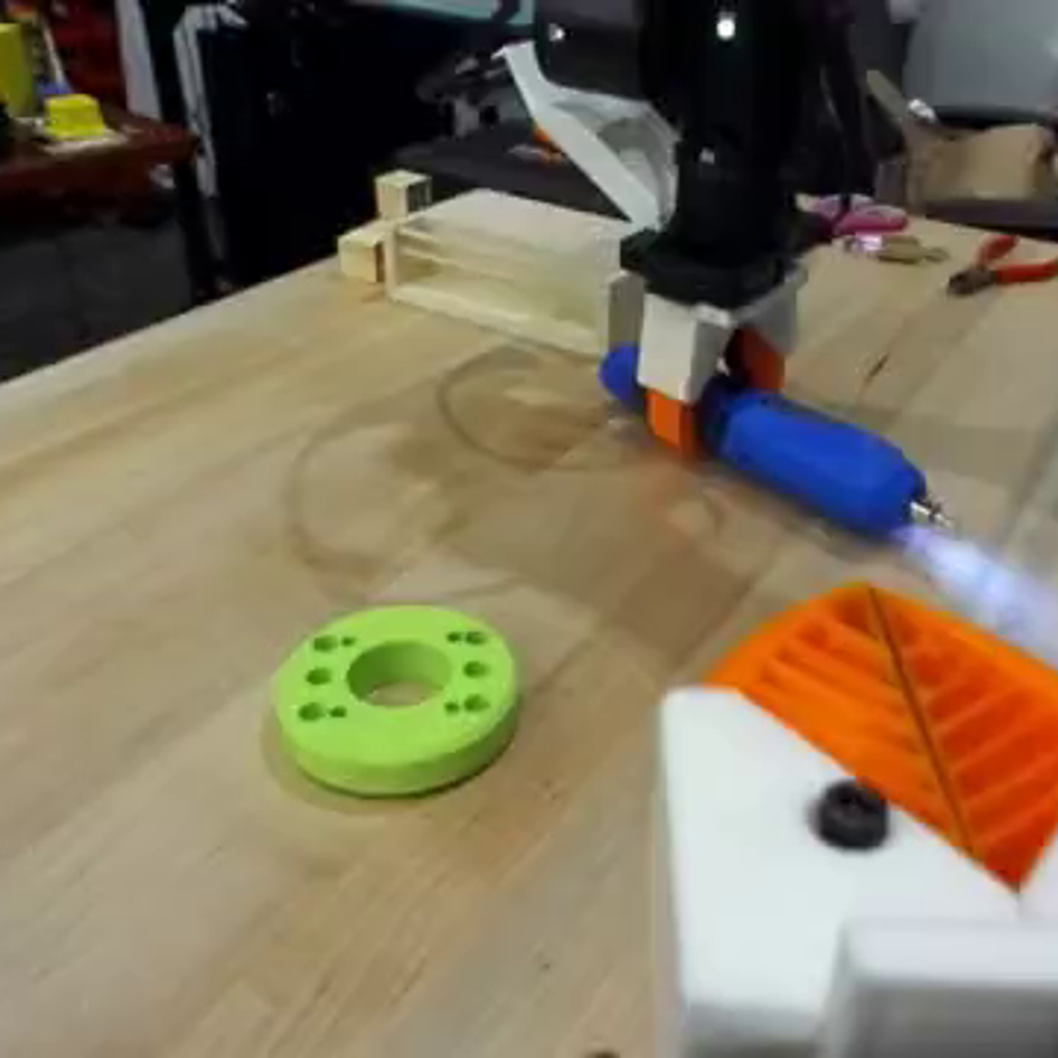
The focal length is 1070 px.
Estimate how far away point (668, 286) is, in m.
0.500
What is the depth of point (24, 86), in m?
1.500
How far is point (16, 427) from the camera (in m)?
0.579
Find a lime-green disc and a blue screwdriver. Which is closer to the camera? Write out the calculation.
Lime-green disc: at (395, 686), depth ~ 41.2 cm
Blue screwdriver: at (812, 456), depth ~ 51.7 cm
Compare the depths: 41.2 < 51.7
Answer: lime-green disc
